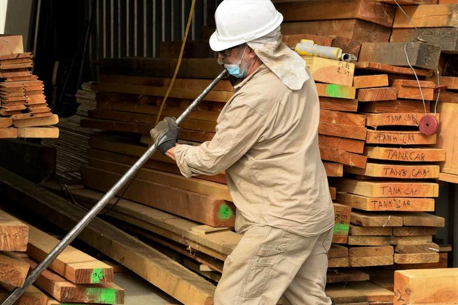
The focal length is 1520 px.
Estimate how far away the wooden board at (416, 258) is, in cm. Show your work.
Edges: (393, 258), (439, 258)
True size ~ 27.6 cm
Apparent size = 439 - 393 = 46 px
Depth = focal length * true size / apparent size = 1520 * 27.6 / 46 = 912.0 cm
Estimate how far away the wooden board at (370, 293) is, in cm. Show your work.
Edges: (349, 283), (392, 301)
True size ~ 28.7 cm
Apparent size = sqrt((392 - 349)**2 + (301 - 283)**2) = 47 px
Depth = focal length * true size / apparent size = 1520 * 28.7 / 47 = 928.2 cm
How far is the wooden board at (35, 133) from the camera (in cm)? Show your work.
Edges: (17, 132), (59, 132)
True size ~ 23.1 cm
Apparent size = 59 - 17 = 42 px
Depth = focal length * true size / apparent size = 1520 * 23.1 / 42 = 836.0 cm
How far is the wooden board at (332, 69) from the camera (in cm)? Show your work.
Edges: (306, 66), (354, 73)
True size ~ 27.9 cm
Apparent size = sqrt((354 - 306)**2 + (73 - 66)**2) = 49 px
Depth = focal length * true size / apparent size = 1520 * 27.9 / 49 = 865.5 cm
